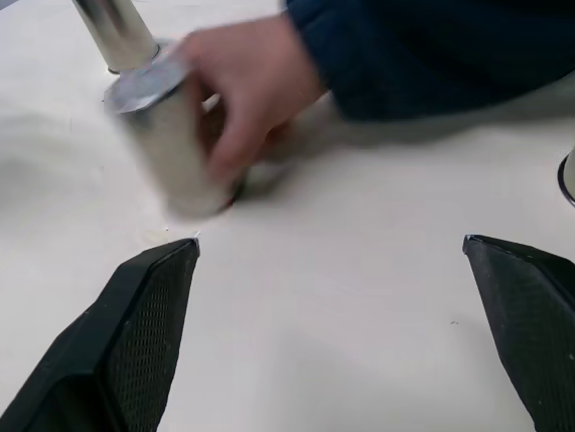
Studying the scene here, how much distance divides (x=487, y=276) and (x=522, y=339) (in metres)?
0.018

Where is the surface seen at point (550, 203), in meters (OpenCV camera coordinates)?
(0.136, -0.006, 0.202)

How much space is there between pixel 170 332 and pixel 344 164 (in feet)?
0.591

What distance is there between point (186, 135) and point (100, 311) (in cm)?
16.2

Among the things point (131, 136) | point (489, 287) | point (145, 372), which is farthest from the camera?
point (131, 136)

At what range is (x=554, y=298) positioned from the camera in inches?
2.66

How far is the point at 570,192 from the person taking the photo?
0.202m

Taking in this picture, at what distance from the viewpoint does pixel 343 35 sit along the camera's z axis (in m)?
0.197

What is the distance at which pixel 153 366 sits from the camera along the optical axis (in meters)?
0.073

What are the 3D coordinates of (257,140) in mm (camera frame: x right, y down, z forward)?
(-17, -42, 223)

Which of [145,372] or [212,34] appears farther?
[212,34]

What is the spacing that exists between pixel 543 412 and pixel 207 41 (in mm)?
216

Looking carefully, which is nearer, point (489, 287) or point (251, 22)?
point (489, 287)

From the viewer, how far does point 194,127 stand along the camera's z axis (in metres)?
0.216

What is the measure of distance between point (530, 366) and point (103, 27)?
0.415m

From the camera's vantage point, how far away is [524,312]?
0.076 meters

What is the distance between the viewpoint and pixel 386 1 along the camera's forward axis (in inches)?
7.17

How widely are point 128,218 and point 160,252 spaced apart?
0.186 meters

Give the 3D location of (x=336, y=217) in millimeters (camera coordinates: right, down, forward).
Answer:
(27, 1, 219)

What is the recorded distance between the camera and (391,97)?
0.218 metres

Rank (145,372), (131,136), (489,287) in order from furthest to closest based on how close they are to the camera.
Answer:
1. (131,136)
2. (489,287)
3. (145,372)

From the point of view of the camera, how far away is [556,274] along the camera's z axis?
7.1 centimetres

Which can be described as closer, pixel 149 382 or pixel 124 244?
pixel 149 382
